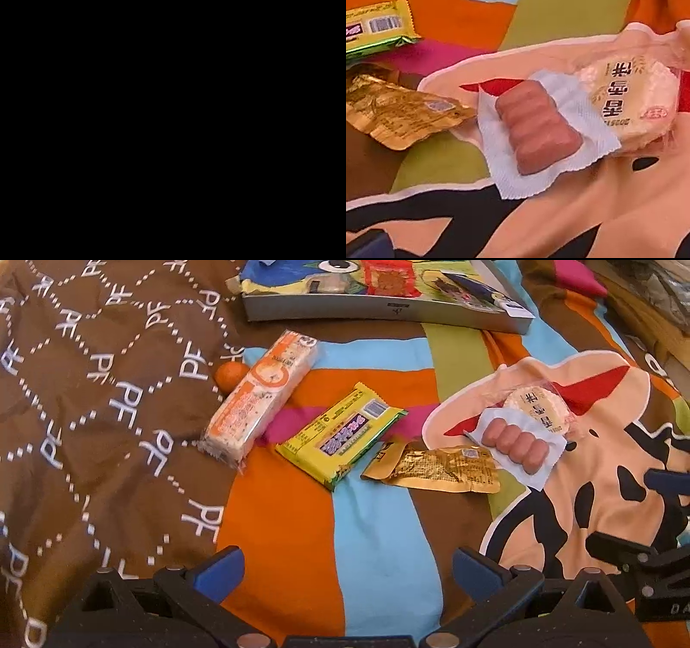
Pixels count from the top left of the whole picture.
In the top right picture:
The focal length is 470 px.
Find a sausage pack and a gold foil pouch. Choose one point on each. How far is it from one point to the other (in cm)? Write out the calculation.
Sausage pack: at (535, 131), depth ≈ 24.2 cm
Gold foil pouch: at (392, 107), depth ≈ 24.8 cm
Difference in the image plane ≈ 7.9 cm
Depth difference = 24.8 − 24.2 = 0.6 cm
Total distance = √(difference in the image plane² + depth difference²) = √(7.9² + 0.6²) = 7.9 cm
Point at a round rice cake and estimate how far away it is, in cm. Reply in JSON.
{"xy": [631, 96], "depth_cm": 25.0}
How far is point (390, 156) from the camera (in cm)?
23.2
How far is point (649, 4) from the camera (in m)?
0.329
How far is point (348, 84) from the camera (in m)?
0.265
